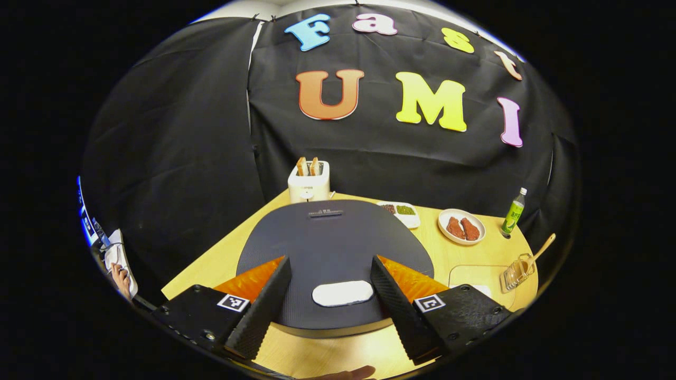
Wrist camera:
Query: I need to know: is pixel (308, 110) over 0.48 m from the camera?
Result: Yep
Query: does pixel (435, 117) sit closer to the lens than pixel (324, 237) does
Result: Nope
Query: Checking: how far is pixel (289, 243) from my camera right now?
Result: About 0.185 m
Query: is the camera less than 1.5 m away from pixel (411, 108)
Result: Yep
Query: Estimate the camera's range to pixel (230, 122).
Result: About 0.634 m
